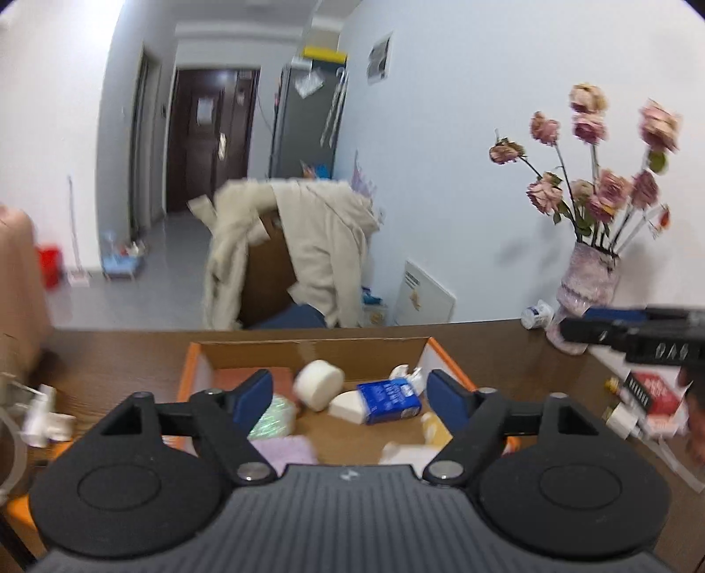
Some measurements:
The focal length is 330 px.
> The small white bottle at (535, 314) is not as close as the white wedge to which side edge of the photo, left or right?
Left.
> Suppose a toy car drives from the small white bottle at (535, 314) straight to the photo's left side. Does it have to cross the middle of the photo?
Yes.
